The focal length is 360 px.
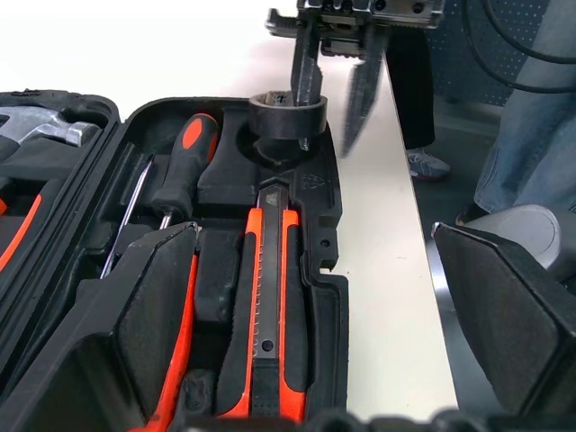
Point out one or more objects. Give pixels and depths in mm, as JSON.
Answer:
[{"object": "tape roll", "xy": [285, 114], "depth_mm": 199}]

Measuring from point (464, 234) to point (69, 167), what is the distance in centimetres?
22.5

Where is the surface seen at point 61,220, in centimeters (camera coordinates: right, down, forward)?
(-12.1, 0.3, 18.8)

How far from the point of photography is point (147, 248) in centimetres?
7.8

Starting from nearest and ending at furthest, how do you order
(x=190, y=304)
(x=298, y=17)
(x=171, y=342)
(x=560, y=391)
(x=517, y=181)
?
1. (x=560, y=391)
2. (x=171, y=342)
3. (x=190, y=304)
4. (x=298, y=17)
5. (x=517, y=181)

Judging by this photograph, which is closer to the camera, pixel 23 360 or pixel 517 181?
pixel 23 360

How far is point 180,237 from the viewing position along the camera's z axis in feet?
0.30

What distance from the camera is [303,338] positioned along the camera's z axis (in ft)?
0.53

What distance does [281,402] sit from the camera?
0.468 ft

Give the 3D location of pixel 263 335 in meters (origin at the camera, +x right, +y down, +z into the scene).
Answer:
(-0.011, 0.054, 0.160)

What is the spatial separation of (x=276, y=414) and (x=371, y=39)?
0.628 feet

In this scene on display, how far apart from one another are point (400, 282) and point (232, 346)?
99mm

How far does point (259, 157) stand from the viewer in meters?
0.23

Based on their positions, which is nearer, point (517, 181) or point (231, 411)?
point (231, 411)

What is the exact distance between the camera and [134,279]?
69 mm

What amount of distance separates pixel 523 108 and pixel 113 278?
3.226ft

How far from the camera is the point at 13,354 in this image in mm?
146

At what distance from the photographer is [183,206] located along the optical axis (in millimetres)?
203
